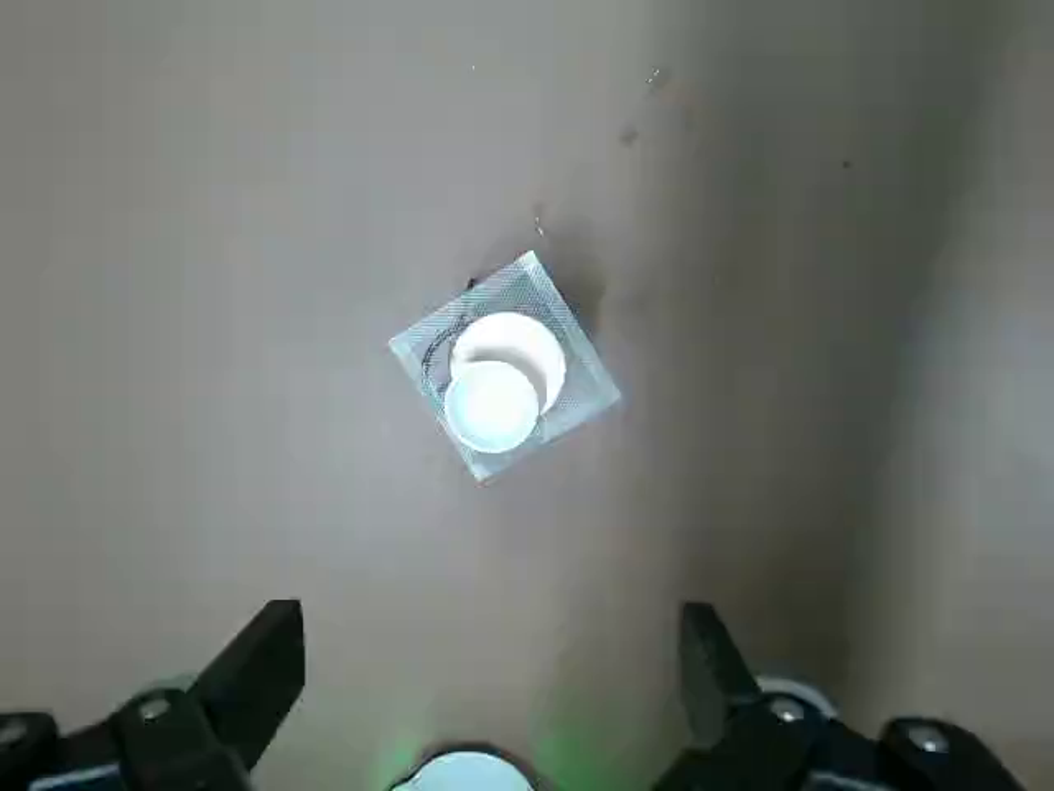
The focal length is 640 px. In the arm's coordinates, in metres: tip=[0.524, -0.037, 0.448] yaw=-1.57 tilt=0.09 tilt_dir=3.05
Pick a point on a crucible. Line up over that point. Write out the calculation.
Crucible: pixel (499, 379)
Spot straight below the gripper: (528, 385)
Error right in the image ~ -0.020 m
Error up in the image ~ 0.004 m
Image right, in the arm's axes = (cos(yaw), sin(yaw)) = (cos(-1.57), sin(-1.57)) = (0.001, -1.000)
Image up, in the arm's axes = (-sin(yaw), cos(yaw)) = (1.000, 0.001)
Move = error right * image right + error up * image up = -0.020 * (0.001, -1.000) + 0.004 * (1.000, 0.001) = (0.004, 0.020) m
New position = tip + move = (0.524, -0.037) + (0.004, 0.020) = (0.528, -0.017) m
Length of the move = sqrt(0.004**2 + 0.020**2) = 0.02040 m
Lined up to begin with (within 0.02 m)? 0.02040 >= 0.02, so no
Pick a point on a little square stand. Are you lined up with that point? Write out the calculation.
Little square stand: pixel (580, 396)
Spot straight below the gripper: (528, 385)
Error right in the image ~ 0.038 m
Error up in the image ~ -0.012 m
Image right, in the arm's axes = (cos(yaw), sin(yaw)) = (cos(-1.57), sin(-1.57)) = (0.001, -1.000)
Image up, in the arm's axes = (-sin(yaw), cos(yaw)) = (1.000, 0.001)
Move = error right * image right + error up * image up = 0.038 * (0.001, -1.000) + (-0.012) * (1.000, 0.001) = (-0.012, -0.038) m
New position = tip + move = (0.524, -0.037) + (-0.012, -0.038) = (0.512, -0.075) m
Length of the move = sqrt((-0.012)**2 + (-0.038)**2) = 0.040 m
Lined up (within 0.02 m)? 0.040 >= 0.02, so no
